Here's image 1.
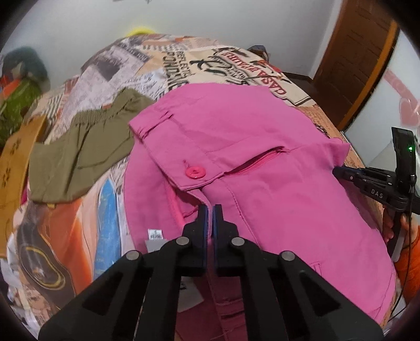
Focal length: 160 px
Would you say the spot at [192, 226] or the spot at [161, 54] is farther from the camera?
The spot at [161, 54].
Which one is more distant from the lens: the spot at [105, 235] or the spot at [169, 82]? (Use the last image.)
The spot at [169, 82].
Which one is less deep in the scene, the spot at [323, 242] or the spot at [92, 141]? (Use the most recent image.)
The spot at [323, 242].
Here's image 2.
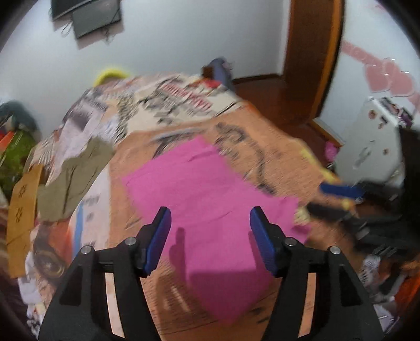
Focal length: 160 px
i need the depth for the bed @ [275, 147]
Roughly 13.6 in.
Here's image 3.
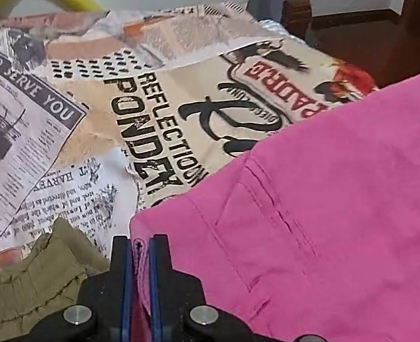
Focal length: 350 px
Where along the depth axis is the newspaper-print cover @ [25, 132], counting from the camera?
Roughly 14.6 in.
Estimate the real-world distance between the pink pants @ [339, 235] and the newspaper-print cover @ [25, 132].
Roughly 14.6 in.
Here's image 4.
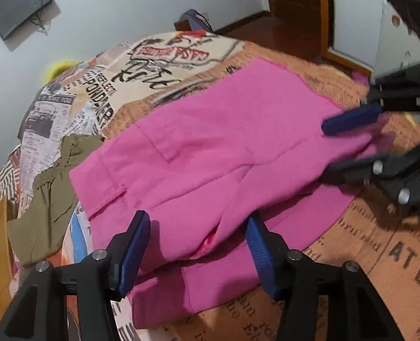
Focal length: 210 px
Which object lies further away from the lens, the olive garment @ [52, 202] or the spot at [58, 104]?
The spot at [58, 104].
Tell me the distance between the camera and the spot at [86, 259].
Roughly 2.7 in.
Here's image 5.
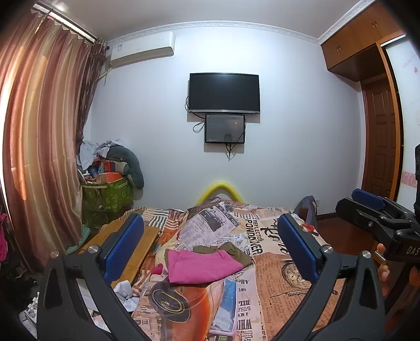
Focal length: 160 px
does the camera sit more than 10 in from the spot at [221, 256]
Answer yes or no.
Yes.
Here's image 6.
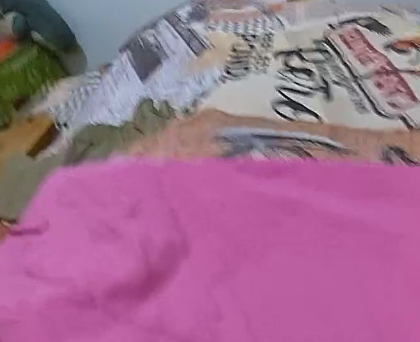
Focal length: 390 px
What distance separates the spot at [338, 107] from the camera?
Roughly 17.2 in.
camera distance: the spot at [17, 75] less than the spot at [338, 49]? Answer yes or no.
No.
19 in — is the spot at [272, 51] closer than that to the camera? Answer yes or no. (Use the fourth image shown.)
Yes.
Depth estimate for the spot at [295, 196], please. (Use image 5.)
Roughly 68.0 in.
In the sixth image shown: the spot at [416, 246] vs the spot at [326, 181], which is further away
The spot at [326, 181].
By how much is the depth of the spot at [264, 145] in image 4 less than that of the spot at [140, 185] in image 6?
5.8 in.
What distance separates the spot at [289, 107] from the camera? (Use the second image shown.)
Roughly 57.7 in.
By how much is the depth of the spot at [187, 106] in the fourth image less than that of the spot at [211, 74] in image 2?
26.4 in.
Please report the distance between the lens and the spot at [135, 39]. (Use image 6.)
Roughly 33.3 in.
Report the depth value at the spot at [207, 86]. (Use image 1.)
Roughly 9.2 in.
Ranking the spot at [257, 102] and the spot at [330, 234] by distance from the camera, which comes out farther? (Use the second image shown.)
The spot at [257, 102].
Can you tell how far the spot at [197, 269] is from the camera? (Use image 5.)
Roughly 18.9 in.
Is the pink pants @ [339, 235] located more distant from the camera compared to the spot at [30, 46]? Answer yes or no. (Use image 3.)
No.
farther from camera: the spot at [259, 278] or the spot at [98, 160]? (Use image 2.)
The spot at [98, 160].
